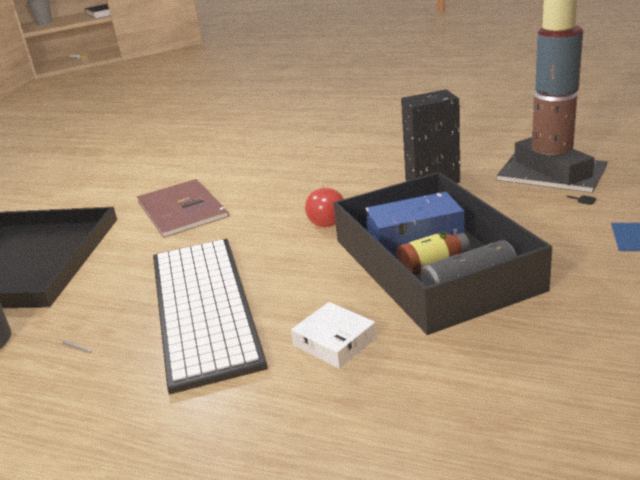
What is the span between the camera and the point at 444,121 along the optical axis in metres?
1.259

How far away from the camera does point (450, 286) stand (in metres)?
0.916

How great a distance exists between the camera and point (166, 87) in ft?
6.912

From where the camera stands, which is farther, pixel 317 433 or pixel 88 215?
pixel 88 215

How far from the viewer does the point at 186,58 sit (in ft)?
7.831

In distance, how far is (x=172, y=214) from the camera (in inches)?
52.01

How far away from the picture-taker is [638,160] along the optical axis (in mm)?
1327

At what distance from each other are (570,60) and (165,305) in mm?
779

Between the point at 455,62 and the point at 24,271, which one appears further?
the point at 455,62

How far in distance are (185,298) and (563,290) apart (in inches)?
21.74

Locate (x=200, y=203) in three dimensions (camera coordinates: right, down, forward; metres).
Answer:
(-0.231, -0.071, 1.349)

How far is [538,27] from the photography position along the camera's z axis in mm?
2235

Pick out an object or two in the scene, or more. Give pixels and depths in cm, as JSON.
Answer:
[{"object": "can", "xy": [558, 62], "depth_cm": 118.1}]

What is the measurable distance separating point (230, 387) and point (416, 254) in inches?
13.30

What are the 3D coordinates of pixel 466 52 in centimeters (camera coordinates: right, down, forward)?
(43.6, -55.9, 208.0)

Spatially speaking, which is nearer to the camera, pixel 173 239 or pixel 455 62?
pixel 173 239

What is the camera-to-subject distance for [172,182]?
1.479 m

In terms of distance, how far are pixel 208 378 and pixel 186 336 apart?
3.79 inches
